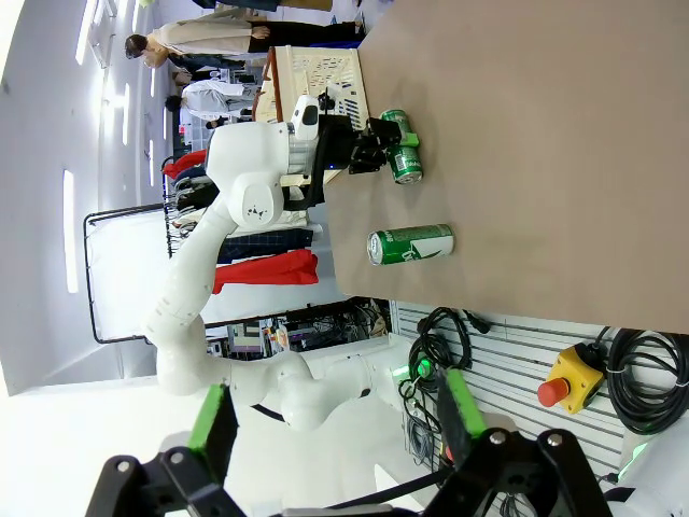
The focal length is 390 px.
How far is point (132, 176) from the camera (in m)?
5.411
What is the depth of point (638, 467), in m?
0.314
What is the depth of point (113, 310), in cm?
242.2
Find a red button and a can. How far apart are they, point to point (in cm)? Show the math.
Red button: pixel (553, 390), depth ≈ 47.5 cm
Can: pixel (391, 247), depth ≈ 56.1 cm
Difference across the image ≈ 30.8 cm
Depth difference = 56.1 - 47.5 = 8.6 cm
Straight-line distance = √(difference across the image² + depth difference²) = √(30.8² + 8.6²) = 32.0 cm
